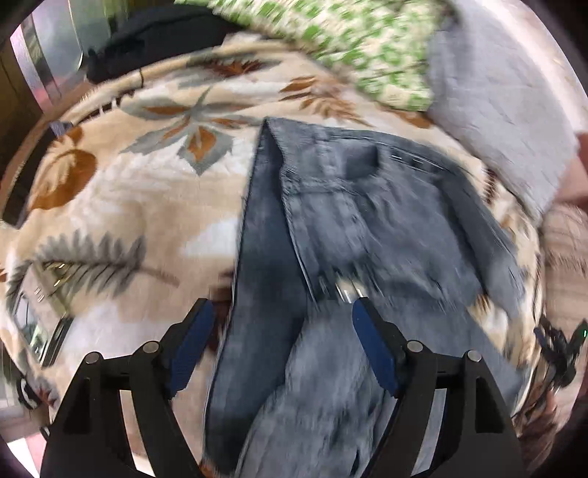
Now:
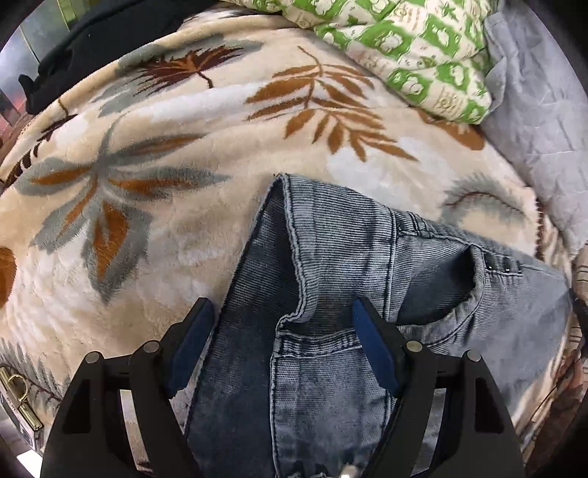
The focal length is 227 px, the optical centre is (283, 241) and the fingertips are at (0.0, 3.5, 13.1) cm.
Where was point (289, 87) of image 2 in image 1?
[300, 86]
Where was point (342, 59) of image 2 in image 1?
[328, 73]
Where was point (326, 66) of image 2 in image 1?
[319, 77]
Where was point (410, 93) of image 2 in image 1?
[370, 92]
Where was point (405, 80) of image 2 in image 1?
[367, 84]
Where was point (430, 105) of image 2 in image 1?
[384, 99]
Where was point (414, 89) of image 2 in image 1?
[373, 89]
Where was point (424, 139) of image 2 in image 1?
[381, 118]
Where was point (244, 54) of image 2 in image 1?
[271, 66]
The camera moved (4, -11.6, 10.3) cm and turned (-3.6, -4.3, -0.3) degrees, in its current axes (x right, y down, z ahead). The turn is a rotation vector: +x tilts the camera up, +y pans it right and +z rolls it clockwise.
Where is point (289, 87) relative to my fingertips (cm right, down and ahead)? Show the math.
Match in image 1: (300, 86)
Lens distortion: too large to triangulate
Depth by eye ≈ 14.4 cm
Right of the camera ≈ 0.5 cm
Down from the camera ≈ -11.8 cm
From the fingertips = (right, down, depth) - fingertips = (0.5, -11.8, 14.4) - (0.0, 3.5, 13.1) = (0.5, -15.3, 1.3) cm
Is that point where the fingertips would close? no
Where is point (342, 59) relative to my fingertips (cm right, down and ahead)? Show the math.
Match in image 1: (328, 73)
Lens distortion: too large to triangulate
Depth by eye ≈ 17.2 cm
Right of the camera ≈ 6.1 cm
Down from the camera ≈ -18.8 cm
From the fingertips = (right, down, depth) - fingertips = (6.1, -18.8, 17.2) - (0.0, 3.5, 13.1) = (6.1, -22.3, 4.1) cm
Is that point where the fingertips would close? no
